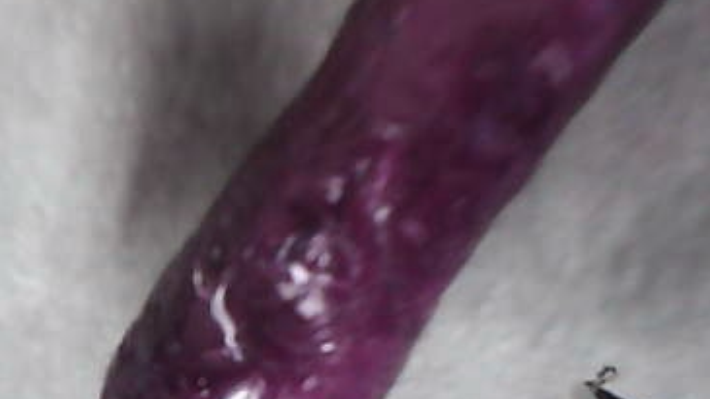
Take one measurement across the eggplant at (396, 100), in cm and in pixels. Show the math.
Physical size ≈ 3.4 cm
Edge pixels: (329, 53), (520, 188)
Size in the image = √((520 − 329)² + (188 − 53)²) = 234 px
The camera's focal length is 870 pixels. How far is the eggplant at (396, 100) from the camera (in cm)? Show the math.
Distance = focal length × physical size / size in the image = 870 × 3.4 / 234 = 12.6 cm
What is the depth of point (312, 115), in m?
0.122
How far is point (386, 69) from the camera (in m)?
0.117
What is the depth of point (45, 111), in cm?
16.3
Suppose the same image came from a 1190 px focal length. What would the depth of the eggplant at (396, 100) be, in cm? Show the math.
Distance = focal length × physical size / size in the image = 1190 × 3.4 / 234 = 17.3 cm
